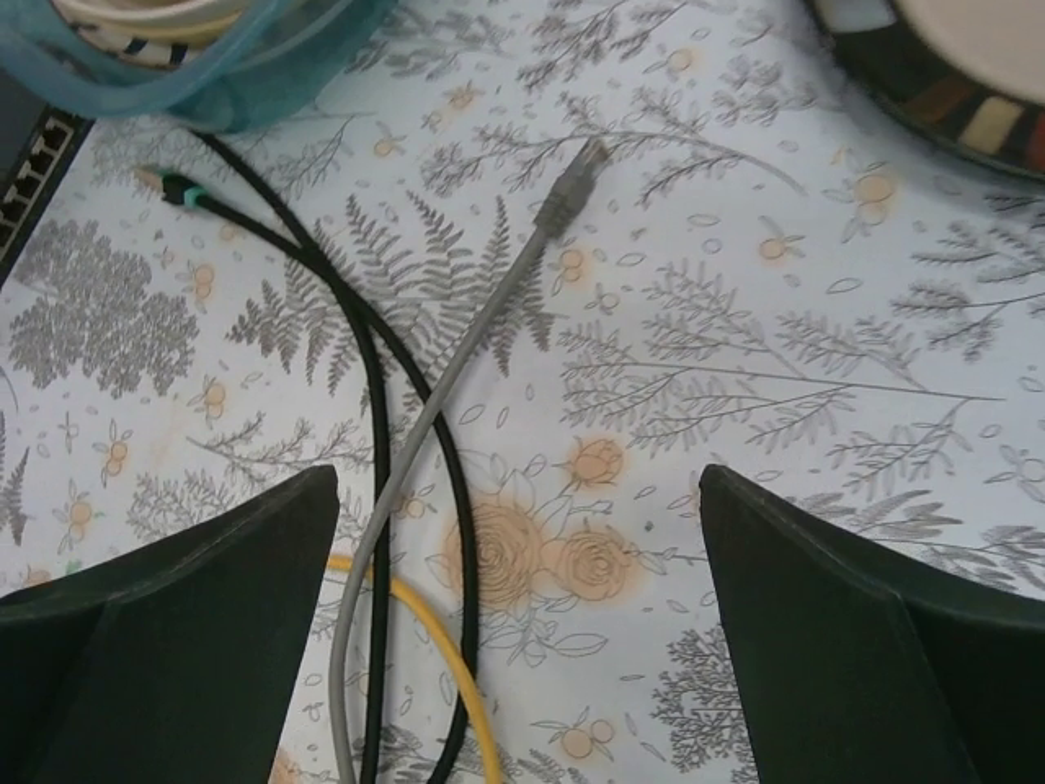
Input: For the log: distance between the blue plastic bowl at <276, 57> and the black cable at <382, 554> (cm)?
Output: 21 cm
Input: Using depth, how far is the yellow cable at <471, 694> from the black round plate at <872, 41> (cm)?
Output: 28 cm
